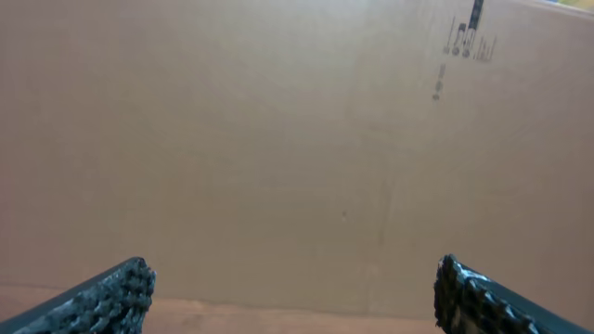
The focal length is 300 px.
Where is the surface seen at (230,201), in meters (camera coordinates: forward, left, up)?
(0.632, 0.140, -0.071)

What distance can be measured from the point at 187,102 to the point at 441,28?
0.550 meters

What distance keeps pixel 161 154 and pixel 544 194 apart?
2.904 feet

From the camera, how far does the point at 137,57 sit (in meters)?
0.574

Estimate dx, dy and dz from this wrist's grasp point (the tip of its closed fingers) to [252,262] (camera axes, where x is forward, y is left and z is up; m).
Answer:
(0.560, 0.097, -0.171)

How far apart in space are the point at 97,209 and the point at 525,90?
0.961 m

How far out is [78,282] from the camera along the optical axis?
61.4 cm

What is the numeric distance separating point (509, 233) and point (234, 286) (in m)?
0.665

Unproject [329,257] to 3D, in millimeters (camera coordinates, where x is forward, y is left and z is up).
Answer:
(677, -70, -201)

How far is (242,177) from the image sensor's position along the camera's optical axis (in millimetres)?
629

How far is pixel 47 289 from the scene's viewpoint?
0.600m

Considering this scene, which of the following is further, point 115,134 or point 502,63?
point 502,63

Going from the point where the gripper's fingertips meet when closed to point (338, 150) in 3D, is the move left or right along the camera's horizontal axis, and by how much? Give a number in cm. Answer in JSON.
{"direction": "right", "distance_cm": 8.8}

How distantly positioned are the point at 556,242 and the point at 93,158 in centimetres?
108.3

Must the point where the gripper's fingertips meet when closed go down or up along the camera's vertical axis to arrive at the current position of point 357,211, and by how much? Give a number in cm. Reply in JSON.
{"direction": "down", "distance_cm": 6.3}

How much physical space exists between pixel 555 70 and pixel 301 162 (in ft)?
2.040

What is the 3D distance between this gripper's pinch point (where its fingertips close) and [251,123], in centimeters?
54.4

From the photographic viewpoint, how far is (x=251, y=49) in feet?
1.955

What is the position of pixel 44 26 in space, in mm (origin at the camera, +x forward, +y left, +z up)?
(548, 465, 259)

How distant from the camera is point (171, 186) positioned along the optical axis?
0.613 m

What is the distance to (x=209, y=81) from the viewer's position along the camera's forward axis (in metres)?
0.595

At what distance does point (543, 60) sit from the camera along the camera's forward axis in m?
0.675

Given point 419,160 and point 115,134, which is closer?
point 115,134

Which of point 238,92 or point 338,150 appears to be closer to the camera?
point 238,92

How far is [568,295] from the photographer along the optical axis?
77.4 centimetres
